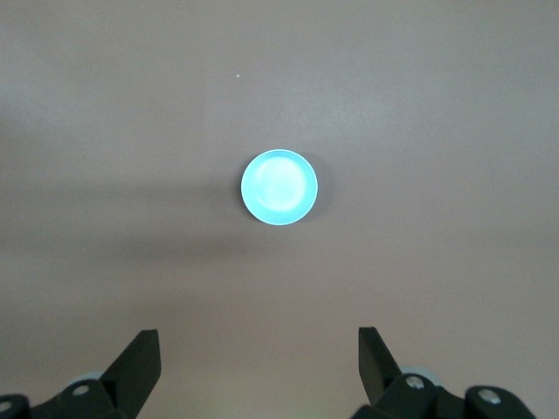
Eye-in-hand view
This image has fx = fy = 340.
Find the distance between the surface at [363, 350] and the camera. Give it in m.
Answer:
0.139 meters.
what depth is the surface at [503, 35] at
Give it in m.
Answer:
0.535 meters.
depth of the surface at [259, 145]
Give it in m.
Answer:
0.561 meters.
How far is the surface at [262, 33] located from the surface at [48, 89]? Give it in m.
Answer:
0.354 meters.
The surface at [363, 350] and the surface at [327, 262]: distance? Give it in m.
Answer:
0.465 meters.
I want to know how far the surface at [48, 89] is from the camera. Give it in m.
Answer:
0.537 meters.
